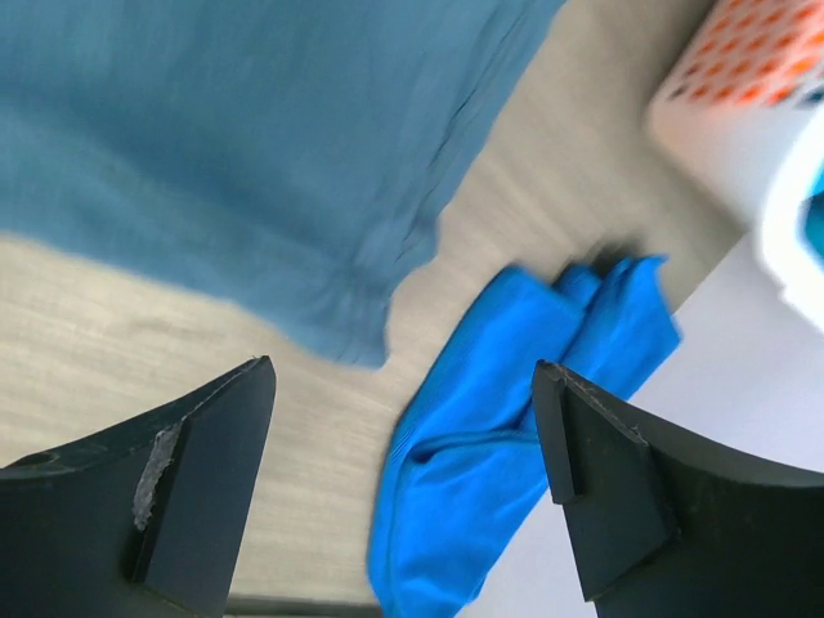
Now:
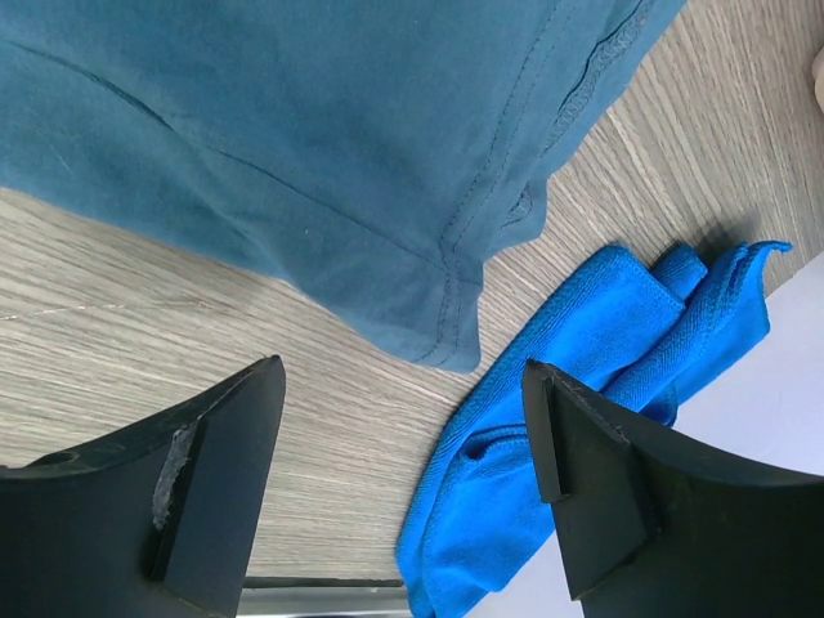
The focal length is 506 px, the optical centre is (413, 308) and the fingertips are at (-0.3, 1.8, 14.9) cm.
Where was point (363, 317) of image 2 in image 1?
[286, 321]
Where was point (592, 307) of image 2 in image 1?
[503, 320]
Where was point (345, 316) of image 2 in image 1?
[273, 321]
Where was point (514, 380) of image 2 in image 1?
[447, 387]
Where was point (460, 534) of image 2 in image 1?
[422, 544]
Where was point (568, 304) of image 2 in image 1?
[482, 318]
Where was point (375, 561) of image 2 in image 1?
[348, 581]
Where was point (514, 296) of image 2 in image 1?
[433, 313]
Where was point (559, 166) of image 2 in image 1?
[447, 202]
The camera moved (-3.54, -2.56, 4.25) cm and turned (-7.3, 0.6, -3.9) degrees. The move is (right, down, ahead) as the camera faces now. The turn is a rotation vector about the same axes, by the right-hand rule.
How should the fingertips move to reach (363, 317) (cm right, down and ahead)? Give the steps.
In image 1: (286, 321)
Lens distortion: small
Corrected for the turn = (286, 321) rotated by (7.3, -0.6, 3.9) degrees = (281, 247)
Disparity in x = 281 − 363 = -82 px
Pixels from centre = 281 − 413 = -132 px
Depth = (focal length × move right − pixels from centre × move ahead) ÷ disparity = (506 × (-3.54) − (-132) × 4.25) ÷ (-82) = (-1791.24 − (-561)) ÷ (-82) = -1230.24 ÷ (-82) = 15.0 cm
Right of the camera = (x − centre x) × depth ÷ focal length = (363 − 413) × 15.0 ÷ 506 = -1.5 cm
Down from the camera = (y − centre y) × depth ÷ focal length = (317 − 308) × 15.0 ÷ 506 = 0.3 cm
Offset = (right, down, depth) − fingertips = (-1.5, 0.3, 15.0) − (-0.3, 1.8, 14.9) = (-1.2, -1.5, 0.1) cm
Would closing now pinch that exact spot? maybe
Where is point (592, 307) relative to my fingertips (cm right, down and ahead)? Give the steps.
In image 1: (503, 320)
Lens distortion: small
Corrected for the turn = (503, 320) rotated by (7.3, -0.6, 3.9) degrees = (499, 261)
Disparity in x = 499 − 592 = -93 px
Pixels from centre = 499 − 413 = 86 px
Depth = (focal length × move right − pixels from centre × move ahead) ÷ disparity = (506 × (-3.54) − 86 × 4.25) ÷ (-93) = (-1791.24 − 365.5) ÷ (-93) = -2156.74 ÷ (-93) = 23.2 cm
Right of the camera = (x − centre x) × depth ÷ focal length = (592 − 413) × 23.2 ÷ 506 = 8.2 cm
Down from the camera = (y − centre y) × depth ÷ focal length = (307 − 308) × 23.2 ÷ 506 = 0.0 cm
Offset = (right, down, depth) − fingertips = (8.2, 0.0, 23.2) − (-0.3, 1.8, 14.9) = (8.5, -1.8, 8.3) cm
Would closing now pinch that exact spot? no
